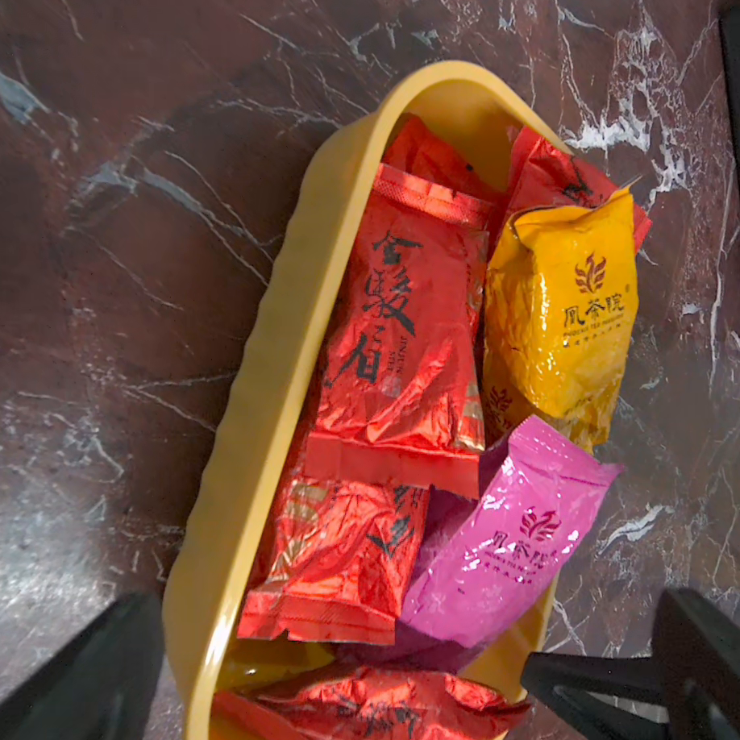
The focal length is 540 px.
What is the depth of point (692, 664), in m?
0.08
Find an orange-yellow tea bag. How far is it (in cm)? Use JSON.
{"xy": [561, 306], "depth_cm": 17.8}
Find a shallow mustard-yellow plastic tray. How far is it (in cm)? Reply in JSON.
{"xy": [464, 101], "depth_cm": 20.4}
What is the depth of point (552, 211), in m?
0.18
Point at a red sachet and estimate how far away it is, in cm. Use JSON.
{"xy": [400, 407], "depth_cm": 15.7}
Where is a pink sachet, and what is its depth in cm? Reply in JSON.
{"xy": [496, 548], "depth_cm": 18.7}
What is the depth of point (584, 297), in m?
0.18
